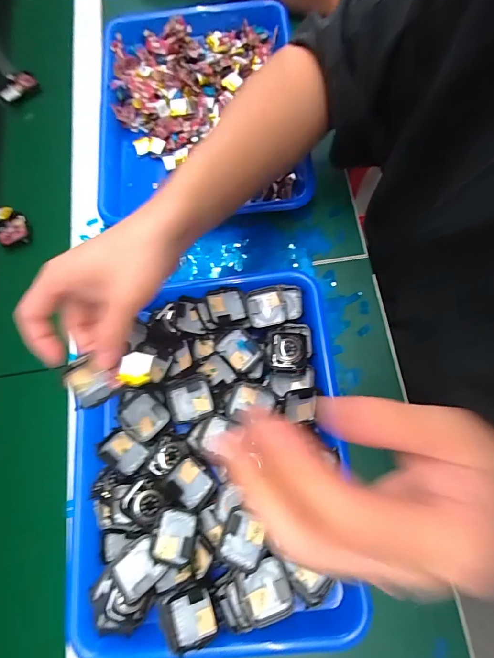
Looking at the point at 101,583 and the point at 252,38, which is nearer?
the point at 101,583

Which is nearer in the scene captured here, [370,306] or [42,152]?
[370,306]

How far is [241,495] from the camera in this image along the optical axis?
0.29 meters

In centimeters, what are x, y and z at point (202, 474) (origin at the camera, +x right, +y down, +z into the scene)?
(-4.1, 13.5, 31.8)

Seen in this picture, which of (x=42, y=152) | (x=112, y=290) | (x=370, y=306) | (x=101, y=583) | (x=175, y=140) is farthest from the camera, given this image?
(x=42, y=152)

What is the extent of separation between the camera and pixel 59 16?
0.66 meters

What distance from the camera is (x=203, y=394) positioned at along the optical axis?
0.34 meters

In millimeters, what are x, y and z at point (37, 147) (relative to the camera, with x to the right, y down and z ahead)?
(-333, -286, 585)

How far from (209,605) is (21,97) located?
64.6 centimetres

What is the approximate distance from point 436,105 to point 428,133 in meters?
0.02

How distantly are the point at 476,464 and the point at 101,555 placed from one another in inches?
12.56

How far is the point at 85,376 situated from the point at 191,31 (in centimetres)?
49.8

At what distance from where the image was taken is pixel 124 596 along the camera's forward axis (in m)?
0.27

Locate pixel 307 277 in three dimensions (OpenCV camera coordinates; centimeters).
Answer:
(6.2, -5.2, 36.6)

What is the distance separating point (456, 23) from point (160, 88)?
338 millimetres

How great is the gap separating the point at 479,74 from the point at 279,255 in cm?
22.0

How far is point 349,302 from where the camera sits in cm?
38.5

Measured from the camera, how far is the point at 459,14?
0.773 feet

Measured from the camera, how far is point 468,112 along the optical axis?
268 millimetres

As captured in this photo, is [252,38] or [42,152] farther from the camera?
[42,152]

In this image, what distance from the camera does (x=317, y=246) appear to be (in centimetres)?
40.9

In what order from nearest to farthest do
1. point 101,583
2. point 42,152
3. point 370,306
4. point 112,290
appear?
1. point 112,290
2. point 101,583
3. point 370,306
4. point 42,152

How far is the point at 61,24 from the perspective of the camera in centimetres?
67.3
